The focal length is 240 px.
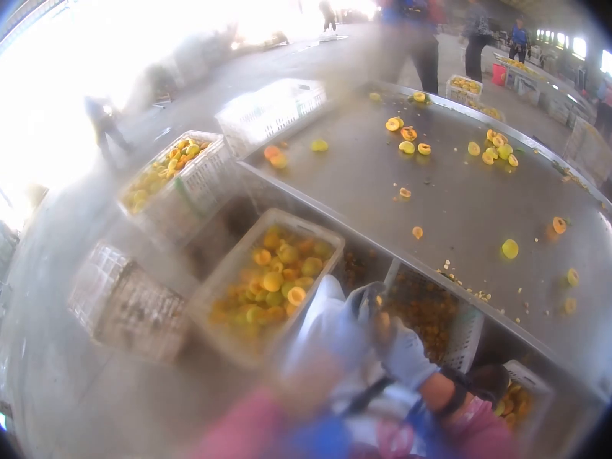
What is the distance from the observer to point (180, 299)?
2.928ft

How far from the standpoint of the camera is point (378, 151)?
0.86 meters

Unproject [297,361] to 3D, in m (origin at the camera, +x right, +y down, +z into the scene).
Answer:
(-0.017, 0.301, 0.474)

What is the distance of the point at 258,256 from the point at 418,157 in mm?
718

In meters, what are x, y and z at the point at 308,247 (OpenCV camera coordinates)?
(0.010, 0.068, 0.870)

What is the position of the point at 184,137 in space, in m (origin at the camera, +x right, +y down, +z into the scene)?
(-0.621, -0.472, 1.020)

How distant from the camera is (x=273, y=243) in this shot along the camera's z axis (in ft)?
2.88

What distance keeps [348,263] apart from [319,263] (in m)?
0.26

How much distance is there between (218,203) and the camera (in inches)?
39.34

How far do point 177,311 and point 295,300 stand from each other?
573 mm

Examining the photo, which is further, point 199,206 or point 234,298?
point 199,206

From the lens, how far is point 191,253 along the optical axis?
40.52 inches

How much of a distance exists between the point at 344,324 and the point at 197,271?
104.6cm

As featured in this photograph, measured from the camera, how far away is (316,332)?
1.530ft

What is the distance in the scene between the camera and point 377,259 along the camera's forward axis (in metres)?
1.03

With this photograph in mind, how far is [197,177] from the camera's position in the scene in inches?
33.94

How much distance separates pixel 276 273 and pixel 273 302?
0.10 m

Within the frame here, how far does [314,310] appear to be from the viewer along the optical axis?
524 mm

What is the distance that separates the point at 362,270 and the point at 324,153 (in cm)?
51.7
